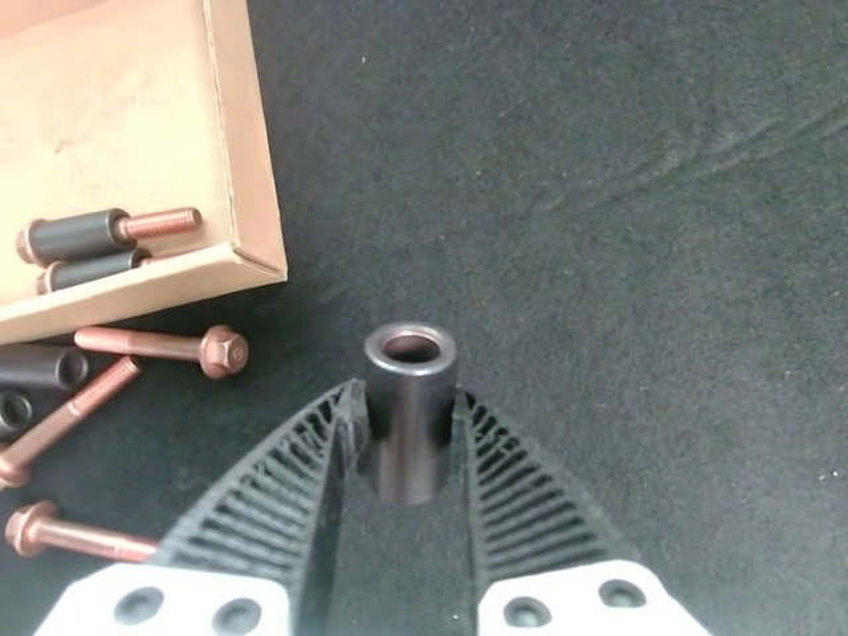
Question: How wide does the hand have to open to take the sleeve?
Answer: 1.8 centimetres.

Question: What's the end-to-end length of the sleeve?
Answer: 4.1 centimetres.

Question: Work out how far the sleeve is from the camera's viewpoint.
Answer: 12.6 centimetres.

